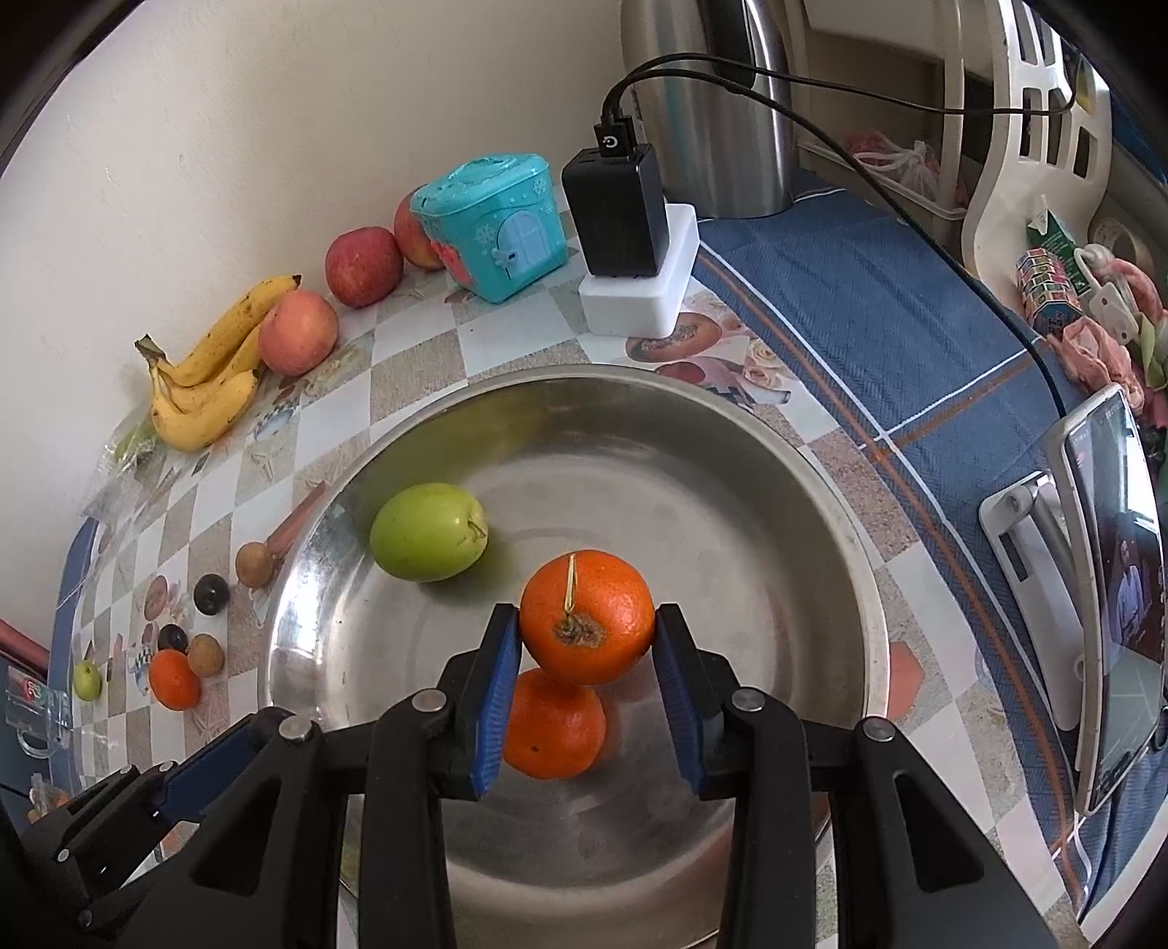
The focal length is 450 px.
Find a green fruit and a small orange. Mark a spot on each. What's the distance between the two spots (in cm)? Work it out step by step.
Green fruit: at (428, 531), depth: about 16.0 cm
Small orange: at (557, 723), depth: about 11.8 cm
Gap in the image plane: about 7.3 cm
Depth gap = 16.0 - 11.8 = 4.2 cm
Distance = sqrt(gap in the image plane^2 + depth gap^2) = sqrt(7.3^2 + 4.2^2) = 8.4 cm
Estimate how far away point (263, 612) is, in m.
0.20
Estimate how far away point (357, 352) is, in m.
0.30
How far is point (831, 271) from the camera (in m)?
0.23
